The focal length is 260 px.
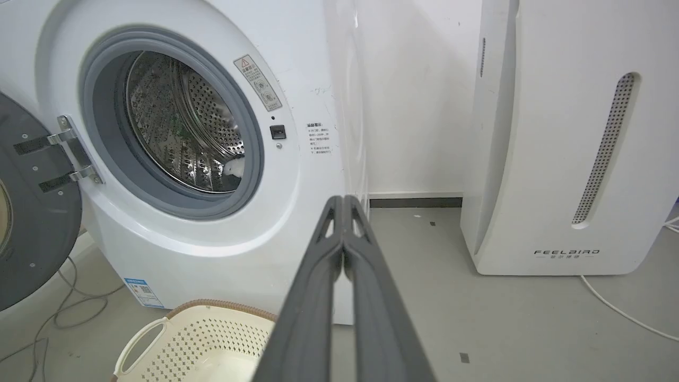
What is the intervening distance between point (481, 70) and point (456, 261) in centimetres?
50.6

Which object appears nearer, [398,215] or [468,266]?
[468,266]

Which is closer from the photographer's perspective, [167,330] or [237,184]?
[167,330]

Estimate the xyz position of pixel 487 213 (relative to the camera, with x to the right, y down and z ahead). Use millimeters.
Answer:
(356, 57, 614)

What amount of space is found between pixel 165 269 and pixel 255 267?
0.24 metres

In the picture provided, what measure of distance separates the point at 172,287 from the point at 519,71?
85.9 centimetres

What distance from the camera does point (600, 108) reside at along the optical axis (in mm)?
422

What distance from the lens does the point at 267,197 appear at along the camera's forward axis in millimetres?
469

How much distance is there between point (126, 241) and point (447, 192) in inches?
37.60

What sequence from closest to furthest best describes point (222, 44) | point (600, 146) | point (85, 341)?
point (222, 44) → point (600, 146) → point (85, 341)

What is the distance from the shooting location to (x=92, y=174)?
1.660 feet

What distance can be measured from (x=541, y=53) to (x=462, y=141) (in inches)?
18.09

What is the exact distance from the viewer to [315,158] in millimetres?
393

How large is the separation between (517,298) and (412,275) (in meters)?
0.25

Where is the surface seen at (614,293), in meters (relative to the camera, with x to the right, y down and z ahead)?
(0.655, 0.246, 0.582)

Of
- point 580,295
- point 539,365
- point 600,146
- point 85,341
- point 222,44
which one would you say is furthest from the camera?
point 85,341

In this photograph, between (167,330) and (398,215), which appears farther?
(398,215)

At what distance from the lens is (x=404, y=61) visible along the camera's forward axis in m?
0.78

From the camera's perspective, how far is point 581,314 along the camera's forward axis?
0.56 m

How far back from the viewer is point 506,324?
0.57 m

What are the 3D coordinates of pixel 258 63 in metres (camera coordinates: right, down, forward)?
(-0.110, -0.173, 0.357)

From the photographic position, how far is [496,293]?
641 millimetres

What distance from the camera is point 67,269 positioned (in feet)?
3.08
